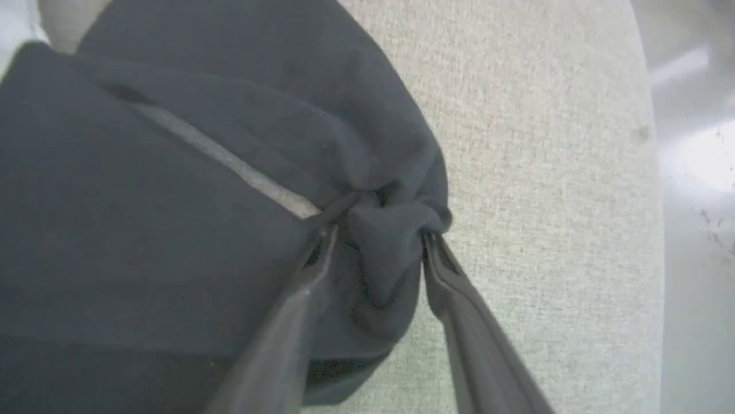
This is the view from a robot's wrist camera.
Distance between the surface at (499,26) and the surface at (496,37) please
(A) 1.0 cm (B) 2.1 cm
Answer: A
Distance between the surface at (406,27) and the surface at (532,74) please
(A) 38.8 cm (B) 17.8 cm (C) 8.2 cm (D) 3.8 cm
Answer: C
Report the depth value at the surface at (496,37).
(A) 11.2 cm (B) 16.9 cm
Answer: B
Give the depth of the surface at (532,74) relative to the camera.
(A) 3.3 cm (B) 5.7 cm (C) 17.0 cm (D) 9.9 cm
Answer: C
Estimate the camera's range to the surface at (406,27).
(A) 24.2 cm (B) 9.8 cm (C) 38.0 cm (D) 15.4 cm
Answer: D
